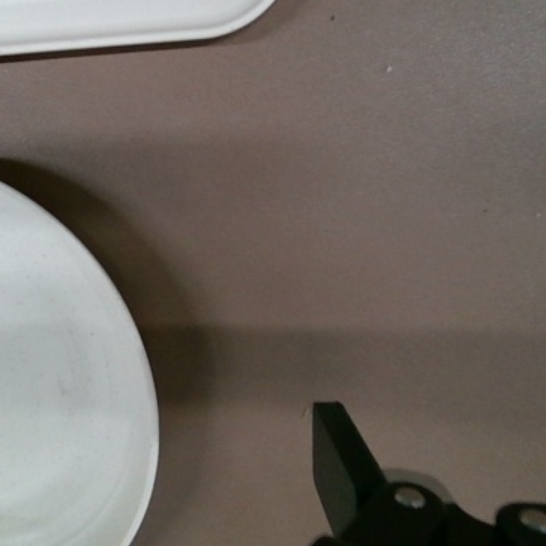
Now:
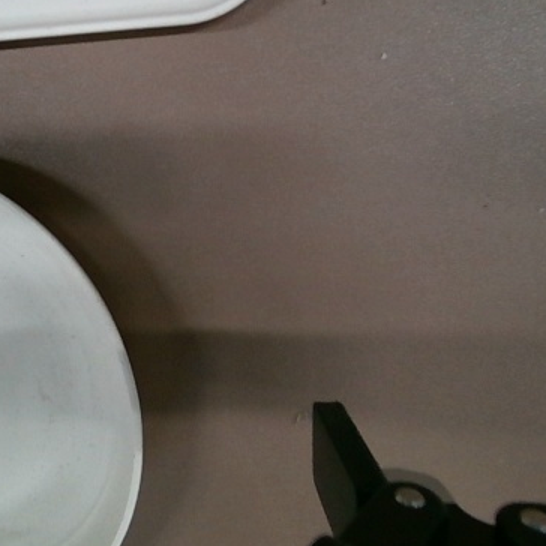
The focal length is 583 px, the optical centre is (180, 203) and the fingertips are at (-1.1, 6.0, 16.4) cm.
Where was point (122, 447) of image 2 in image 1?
[138, 440]
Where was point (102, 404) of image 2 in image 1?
[120, 398]
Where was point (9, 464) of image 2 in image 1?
[29, 455]
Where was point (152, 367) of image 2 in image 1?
[168, 362]
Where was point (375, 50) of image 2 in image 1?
[381, 63]
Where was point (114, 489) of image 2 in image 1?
[130, 480]
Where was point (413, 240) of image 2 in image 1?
[416, 243]
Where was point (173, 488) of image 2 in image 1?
[186, 479]
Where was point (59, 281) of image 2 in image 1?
[79, 280]
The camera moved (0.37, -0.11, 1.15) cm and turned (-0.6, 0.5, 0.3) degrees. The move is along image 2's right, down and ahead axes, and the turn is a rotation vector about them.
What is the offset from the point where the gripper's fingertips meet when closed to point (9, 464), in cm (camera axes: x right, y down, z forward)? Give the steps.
In image 1: (29, 455)
Lens distortion: small
With the camera's turn undone = (29, 455) rotated by (0.6, -0.5, -0.3) degrees = (26, 449)
Disparity in x = 26 - 9 = 17 px
Pixels from centre = 26 - 180 = -154 px
Depth = (focal length · move right - pixels from centre · move ahead) / disparity = (583 · 0.37 - (-154) · 1.15) / 17 = (215.71 - (-177.1)) / 17 = 392.81 / 17 = 23.1 cm
Right of the camera = (x - centre x) · depth / focal length = (9 - 180) · 23.1 / 583 = -6.8 cm
Down from the camera = (y - centre y) · depth / focal length = (464 - 203) · 23.1 / 583 = 10.3 cm
From the fingertips = (right, down, depth) - fingertips = (-6.8, 10.3, 23.1) - (-1.1, 6.0, 16.4) = (-5.7, 4.3, 6.7) cm
Between the fingers? no
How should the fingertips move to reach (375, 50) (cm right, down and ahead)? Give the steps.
In image 1: (381, 63)
Lens distortion: small
With the camera's turn undone = (381, 63) rotated by (0.6, -0.5, -0.3) degrees = (375, 56)
Disparity in y = 56 - 50 = 6 px, too small to triangulate
Depth ≈ 18.8 cm
Right of the camera = (x - centre x) · depth / focal length = (375 - 180) · 18.8 / 583 = 6.3 cm
Down from the camera = (y - centre y) · depth / focal length = (50 - 203) · 18.8 / 583 = -4.9 cm
From the fingertips = (right, down, depth) - fingertips = (6.3, -4.9, 18.8) - (-1.1, 6.0, 16.4) = (7.4, -10.9, 2.4) cm
Between the fingers? no
